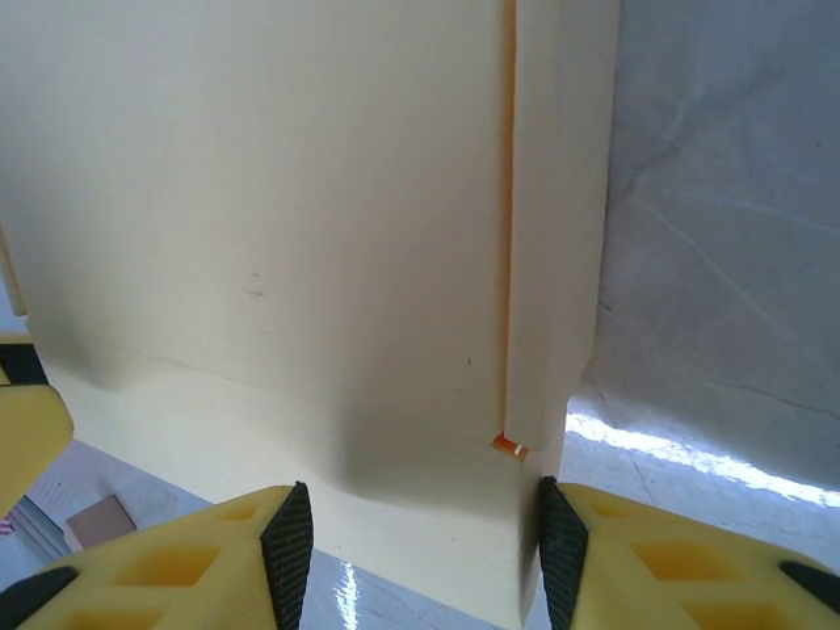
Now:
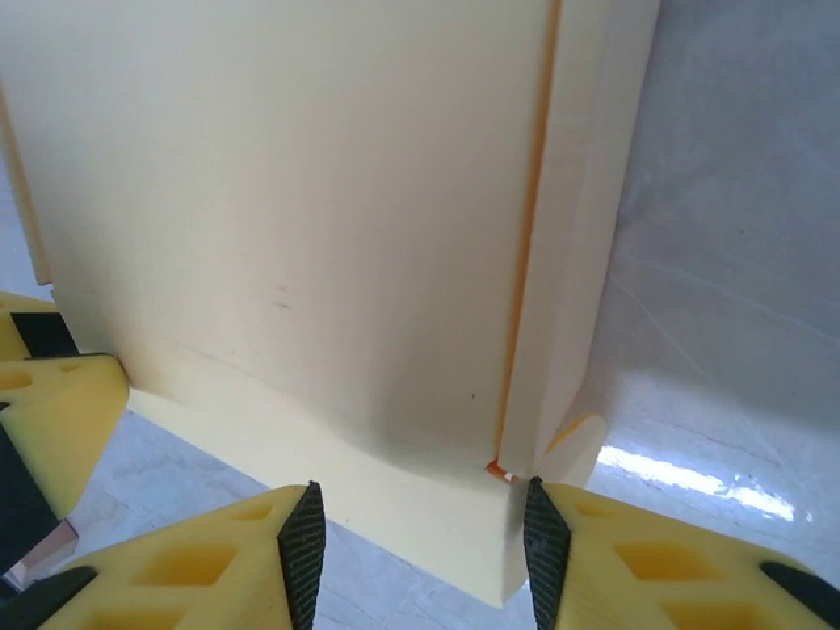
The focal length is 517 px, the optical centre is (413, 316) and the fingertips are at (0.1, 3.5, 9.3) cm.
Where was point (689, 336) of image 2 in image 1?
[756, 279]
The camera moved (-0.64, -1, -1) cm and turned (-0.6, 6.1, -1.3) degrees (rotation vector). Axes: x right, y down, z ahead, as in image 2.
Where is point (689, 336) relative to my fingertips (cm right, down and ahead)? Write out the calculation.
In image 1: (756, 279)
Lens distortion: small
Corrected for the turn = (756, 279) rotated by (0.6, -6.1, 1.3) degrees = (683, 283)
Parallax in y = 283 - 336 = -53 px
Pixels from centre = 283 - 316 = -33 px
Depth = (focal length * move down - pixels from centre * move ahead) / parallax = (517 * (-1) - (-33) * (-1)) / (-53) = (-517 - 33) / (-53) = -550 / (-53) = 10.4 cm
Right of the camera = (x - centre x) * depth / focal length = (689 - 413) * 10.4 / 517 = 5.6 cm
Down from the camera = (y - centre y) * depth / focal length = (336 - 316) * 10.4 / 517 = 0.4 cm
From the fingertips = (right, down, depth) - fingertips = (5.6, 0.4, 10.4) - (0.1, 3.5, 9.3) = (5.5, -3.1, 1.1) cm
Between the fingers? no
